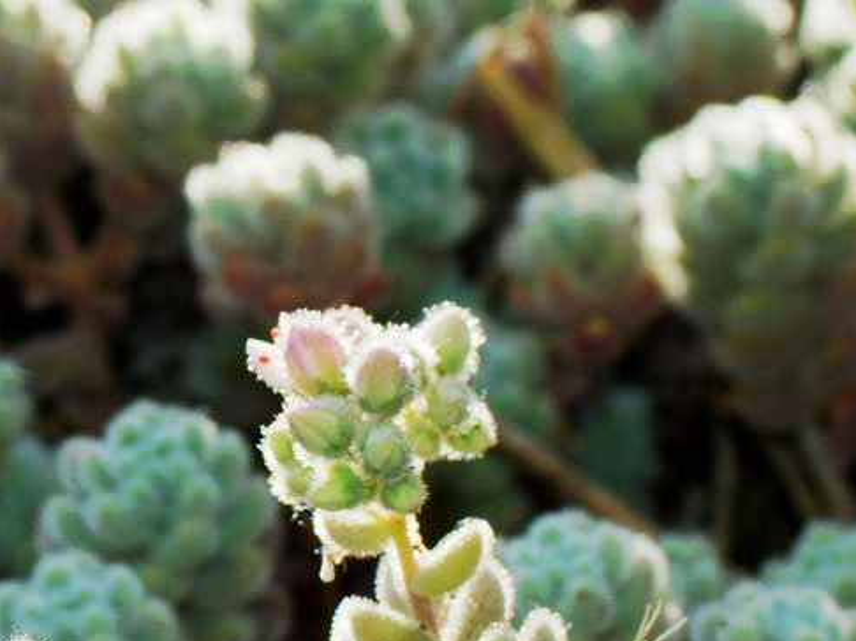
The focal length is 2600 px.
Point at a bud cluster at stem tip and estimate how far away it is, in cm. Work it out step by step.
Pixel: (368, 414)
Opposite edges: (323, 566), (439, 305)
Apparent size = √((439 - 323)² + (566 - 305)²) = 286 px
True size ≈ 1.2 cm
Depth = focal length × true size / apparent size = 2600 × 1.2 / 286 = 10.9 cm
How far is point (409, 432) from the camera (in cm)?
11.4
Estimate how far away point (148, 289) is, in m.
0.192
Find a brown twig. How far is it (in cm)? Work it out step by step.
Pixel: (568, 479)
Opposite edges: (497, 432), (656, 534)
Apparent size = √((656 - 497)² + (534 - 432)²) = 189 px
True size ≈ 1.2 cm
Depth = focal length × true size / apparent size = 2600 × 1.2 / 189 = 16.5 cm
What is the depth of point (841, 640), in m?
0.137
